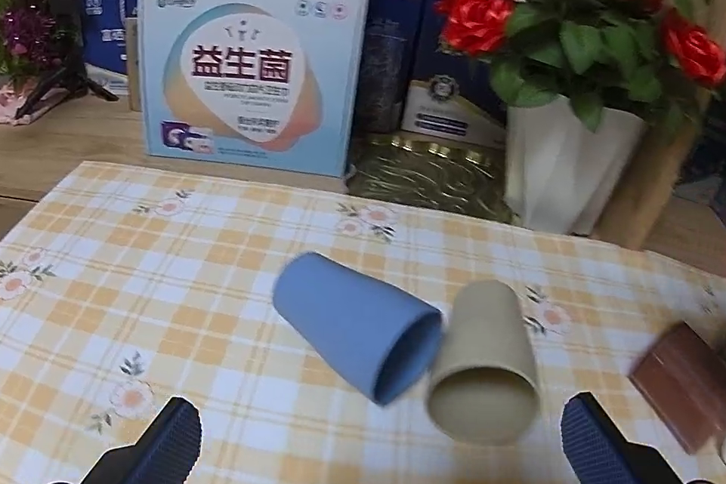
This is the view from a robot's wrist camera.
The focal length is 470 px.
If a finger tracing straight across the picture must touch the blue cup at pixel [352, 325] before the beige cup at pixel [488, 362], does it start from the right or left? Left
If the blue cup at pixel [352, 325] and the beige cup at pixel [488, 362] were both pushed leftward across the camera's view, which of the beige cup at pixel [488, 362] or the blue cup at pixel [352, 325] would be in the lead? The blue cup
